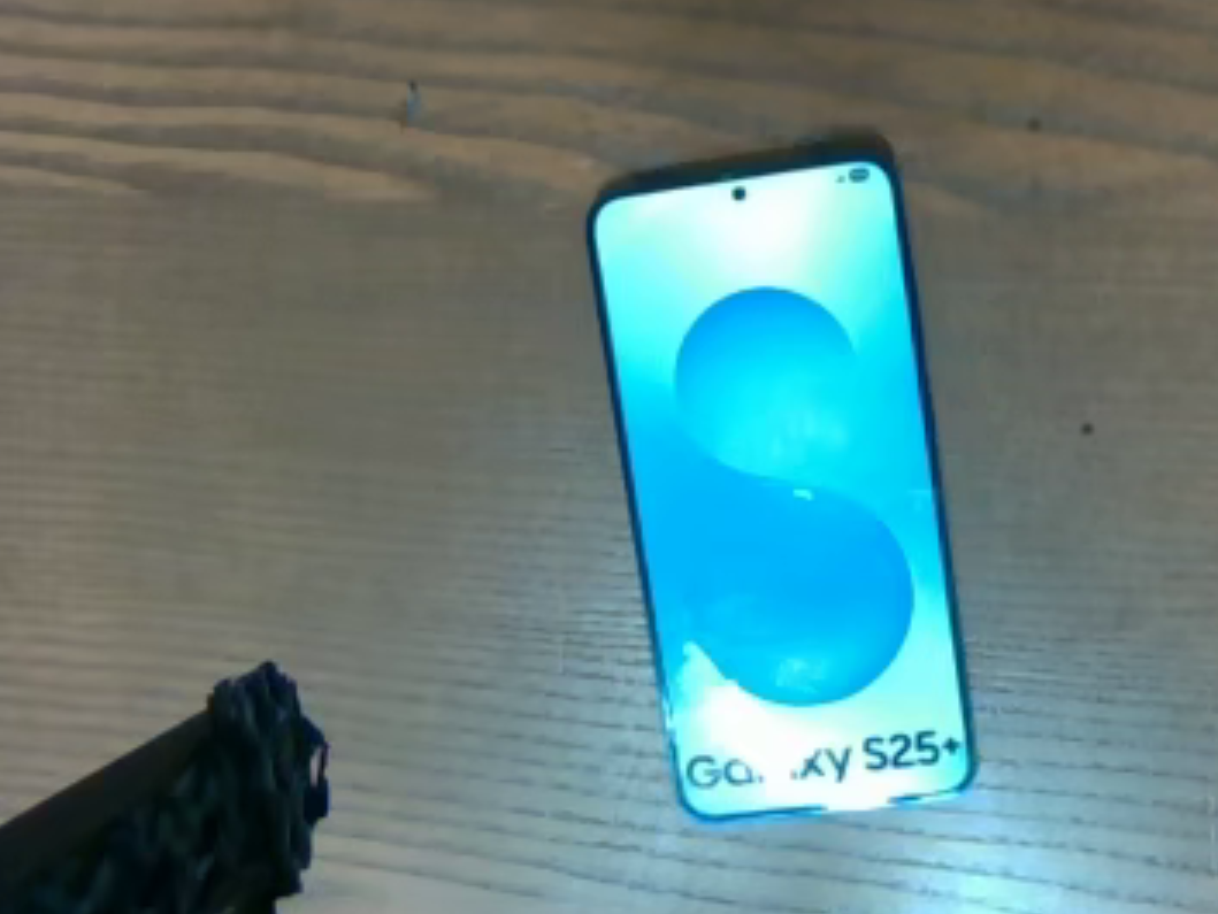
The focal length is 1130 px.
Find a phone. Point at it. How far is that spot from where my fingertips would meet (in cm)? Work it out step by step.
Where the fingertips would meet: pixel (763, 766), depth ≈ 9.5 cm
Phone: pixel (747, 246), depth ≈ 26.4 cm
Forward = object depth - fingertip depth = 26.4 - 9.5 = 16.9 cm
Right of the fingertips ≈ -0.6 cm
Down from the fingertips ≈ -6.3 cm
Straight-line distance = √(forward² + right² + down²) = √(16.9² + (-0.6)² + (-6.3)²) = 18.0 cm
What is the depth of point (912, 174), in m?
0.270
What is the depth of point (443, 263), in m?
0.278
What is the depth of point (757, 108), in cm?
27.1
